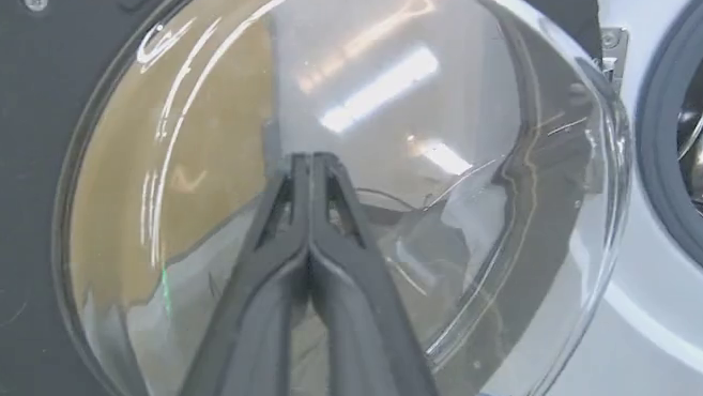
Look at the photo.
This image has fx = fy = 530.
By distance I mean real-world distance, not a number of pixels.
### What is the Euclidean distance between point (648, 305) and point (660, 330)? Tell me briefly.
Just about 2.5cm.

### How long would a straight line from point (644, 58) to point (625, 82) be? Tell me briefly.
Somewhere around 2.4cm.

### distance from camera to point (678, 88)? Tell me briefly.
41.6cm, roughly.

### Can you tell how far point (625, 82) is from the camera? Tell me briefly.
That's 42.7cm.

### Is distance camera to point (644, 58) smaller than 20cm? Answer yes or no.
no

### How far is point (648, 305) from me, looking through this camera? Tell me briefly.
About 50.7cm from the camera.

